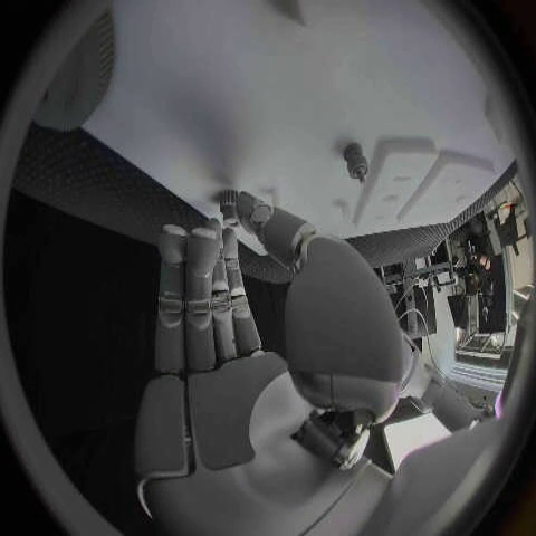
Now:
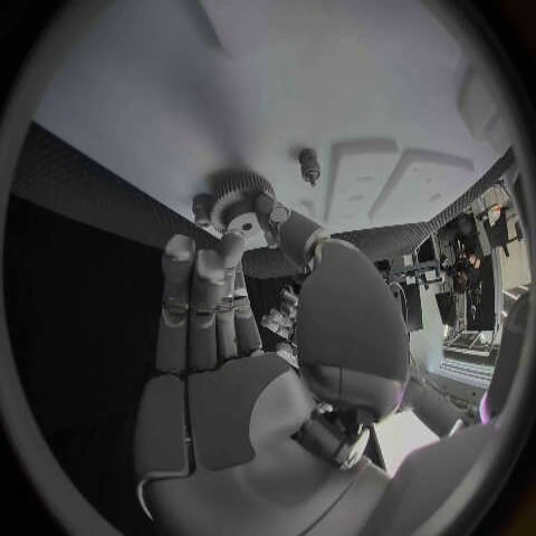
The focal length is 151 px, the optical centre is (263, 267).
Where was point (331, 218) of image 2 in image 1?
[362, 219]
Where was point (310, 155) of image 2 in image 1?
[357, 152]
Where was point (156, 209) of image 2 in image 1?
[176, 207]
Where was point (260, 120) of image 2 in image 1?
[312, 105]
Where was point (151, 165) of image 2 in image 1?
[175, 152]
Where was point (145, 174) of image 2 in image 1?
[167, 164]
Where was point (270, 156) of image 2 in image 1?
[315, 149]
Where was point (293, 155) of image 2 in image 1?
[338, 152]
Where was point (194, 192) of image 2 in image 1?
[223, 187]
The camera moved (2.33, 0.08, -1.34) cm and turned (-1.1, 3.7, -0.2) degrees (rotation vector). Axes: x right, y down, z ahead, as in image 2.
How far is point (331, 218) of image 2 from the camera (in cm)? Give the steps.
Same point in image 1: (362, 219)
Lens distortion: too large to triangulate
Depth ≈ 18.2 cm
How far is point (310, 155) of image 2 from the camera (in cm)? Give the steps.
Same point in image 1: (357, 152)
Lens distortion: too large to triangulate
Depth ≈ 9.1 cm
